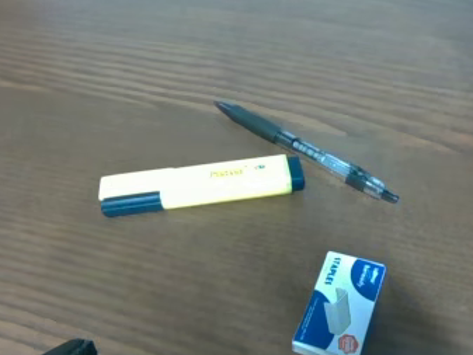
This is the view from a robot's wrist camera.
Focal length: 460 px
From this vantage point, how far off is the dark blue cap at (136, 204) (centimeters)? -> approximately 25.6 cm
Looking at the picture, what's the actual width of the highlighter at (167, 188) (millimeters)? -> approximately 23 mm
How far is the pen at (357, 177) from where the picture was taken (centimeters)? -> approximately 27.9 cm
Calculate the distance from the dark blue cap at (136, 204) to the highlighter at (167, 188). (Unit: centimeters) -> approximately 1.9 cm
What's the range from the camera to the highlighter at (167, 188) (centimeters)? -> approximately 25.9 cm
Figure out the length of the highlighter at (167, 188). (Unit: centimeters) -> approximately 11.6 cm
